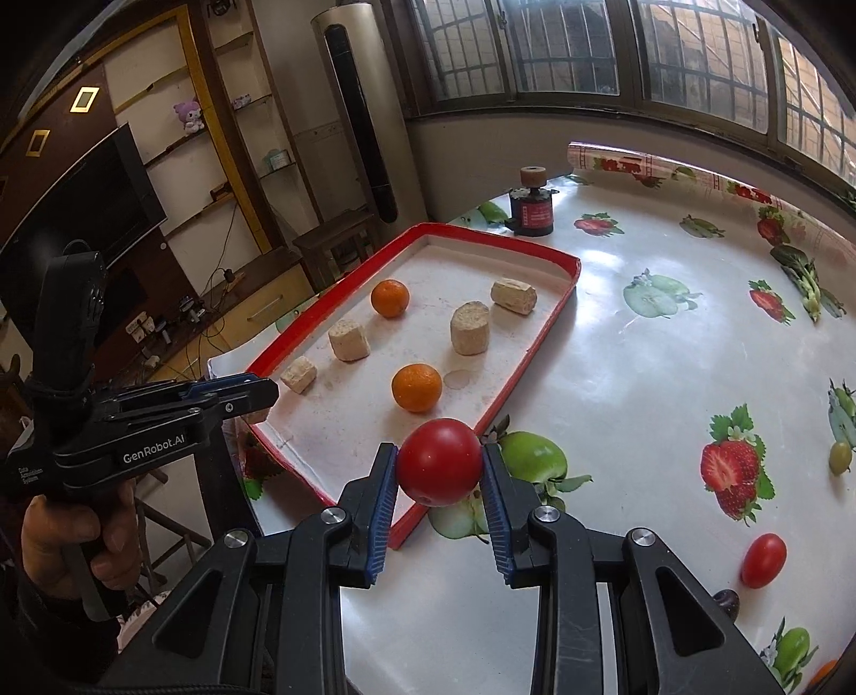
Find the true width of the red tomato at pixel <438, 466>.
Something like 3.1 centimeters.
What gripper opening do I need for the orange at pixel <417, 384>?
Approximately 3.5 centimeters.
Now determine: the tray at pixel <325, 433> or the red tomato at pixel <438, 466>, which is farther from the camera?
Looks like the tray.
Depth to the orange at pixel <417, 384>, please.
Maybe 22.0 centimeters.
